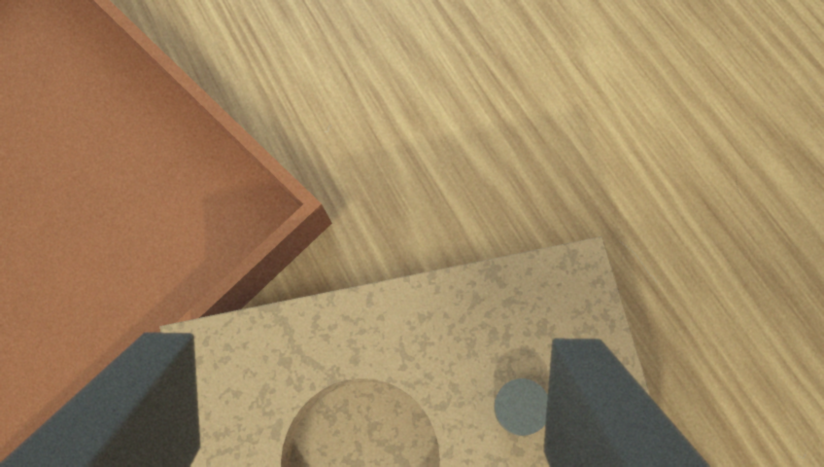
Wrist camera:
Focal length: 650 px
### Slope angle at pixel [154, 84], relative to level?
Approximately 0 degrees

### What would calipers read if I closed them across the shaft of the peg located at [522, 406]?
Approximately 0.6 inches

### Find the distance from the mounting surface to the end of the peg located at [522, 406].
Approximately 0.3 inches

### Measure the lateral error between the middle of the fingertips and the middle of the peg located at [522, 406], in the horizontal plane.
Approximately 1.3 inches

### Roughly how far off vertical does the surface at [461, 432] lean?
Approximately 90 degrees

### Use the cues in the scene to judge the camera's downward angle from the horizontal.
Approximately 71 degrees

